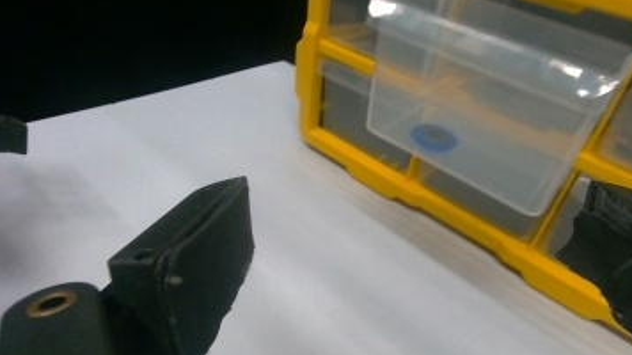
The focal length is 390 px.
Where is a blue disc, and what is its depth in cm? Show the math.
Pixel: (434, 137)
Edges: (412, 138), (457, 138)
Size in the image = 457 - 412 = 45 px
Real size ≈ 2.7 cm
Distance = focal length × real size / size in the image = 390 × 2.7 / 45 = 23.4 cm
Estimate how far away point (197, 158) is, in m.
0.378
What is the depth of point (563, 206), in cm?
27.9
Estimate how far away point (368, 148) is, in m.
0.382
